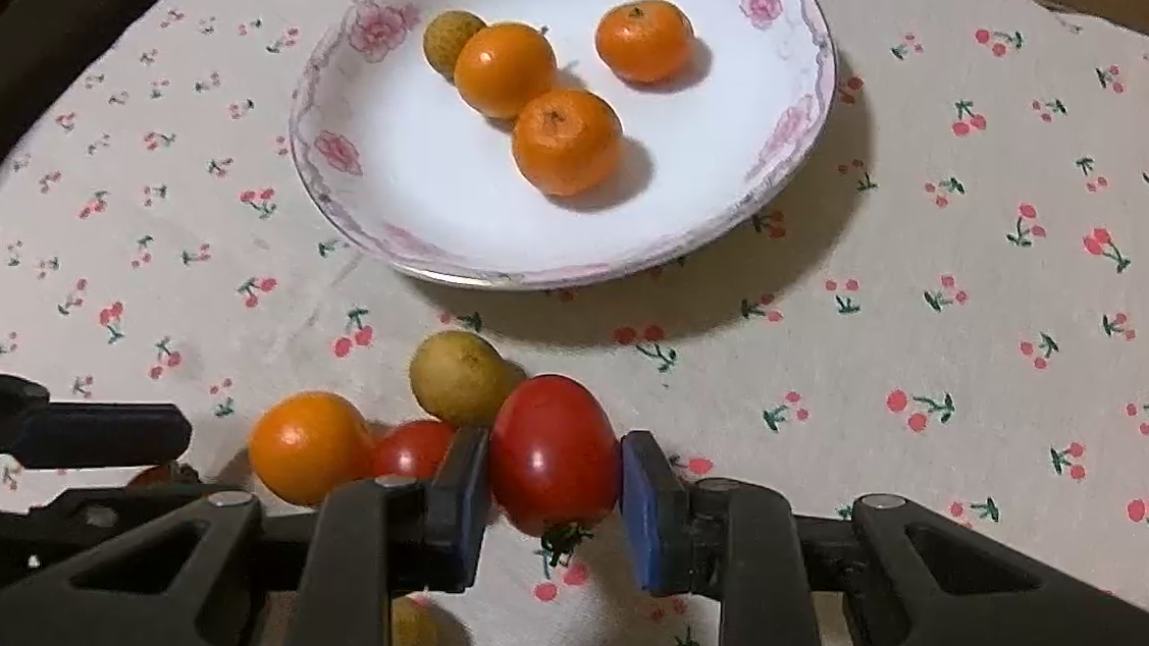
[request] Scanning this photo from top to bottom, which do you reach first, the pale fruit @ (461, 379) or the small orange @ (569, 135)?
[reply] the small orange
[request] If the cherry-print cloth @ (1044, 295) were slid straight up to the top edge of the photo, would it still be in the left half?
[reply] no
